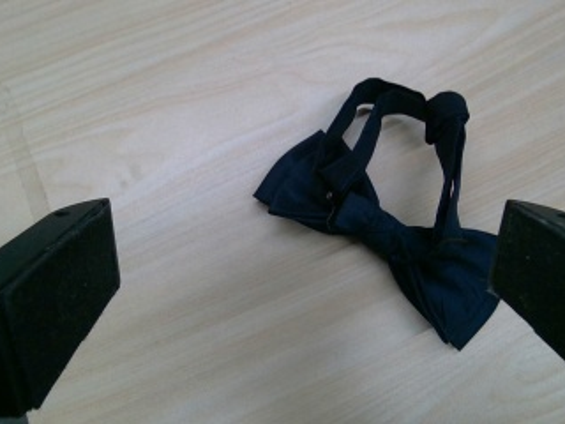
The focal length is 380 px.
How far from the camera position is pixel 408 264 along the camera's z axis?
168 mm

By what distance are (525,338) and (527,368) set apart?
1.3cm

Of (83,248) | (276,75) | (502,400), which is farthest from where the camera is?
(276,75)

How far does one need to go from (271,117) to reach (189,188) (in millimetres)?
56

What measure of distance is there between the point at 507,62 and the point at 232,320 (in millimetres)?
196

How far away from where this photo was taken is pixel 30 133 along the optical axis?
200 millimetres

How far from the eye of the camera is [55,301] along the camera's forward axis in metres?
0.068

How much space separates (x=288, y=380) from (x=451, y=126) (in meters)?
0.132

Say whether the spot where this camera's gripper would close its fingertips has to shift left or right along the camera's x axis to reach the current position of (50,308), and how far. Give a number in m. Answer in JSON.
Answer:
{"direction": "left", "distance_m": 0.050}

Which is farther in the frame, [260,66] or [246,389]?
[260,66]

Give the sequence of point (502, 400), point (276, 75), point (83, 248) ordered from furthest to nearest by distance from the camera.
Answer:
1. point (276, 75)
2. point (502, 400)
3. point (83, 248)

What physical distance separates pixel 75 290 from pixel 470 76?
211mm

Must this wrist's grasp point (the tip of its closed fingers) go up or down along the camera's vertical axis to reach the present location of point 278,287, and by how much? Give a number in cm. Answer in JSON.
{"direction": "down", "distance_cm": 2.9}

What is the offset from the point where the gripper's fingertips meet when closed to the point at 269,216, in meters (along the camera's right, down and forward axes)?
(-0.015, -0.004, 0.075)

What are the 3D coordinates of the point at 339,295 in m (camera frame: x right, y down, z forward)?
(0.026, 0.039, 0.177)

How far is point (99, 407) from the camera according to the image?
16.6cm

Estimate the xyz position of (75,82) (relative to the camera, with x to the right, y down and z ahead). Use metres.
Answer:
(-0.114, -0.072, 0.207)

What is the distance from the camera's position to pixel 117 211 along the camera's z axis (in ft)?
0.620

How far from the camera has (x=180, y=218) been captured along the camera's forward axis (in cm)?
18.7

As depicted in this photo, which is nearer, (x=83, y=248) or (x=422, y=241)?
(x=83, y=248)

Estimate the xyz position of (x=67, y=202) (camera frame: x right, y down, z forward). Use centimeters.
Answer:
(-10.8, -0.5, 19.0)

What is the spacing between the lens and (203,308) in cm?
17.7

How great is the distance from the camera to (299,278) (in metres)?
0.180

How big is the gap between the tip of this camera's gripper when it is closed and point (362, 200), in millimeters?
64

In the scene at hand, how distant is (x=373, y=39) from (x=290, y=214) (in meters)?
0.111

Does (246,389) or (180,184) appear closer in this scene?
(246,389)

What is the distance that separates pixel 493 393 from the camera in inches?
6.54
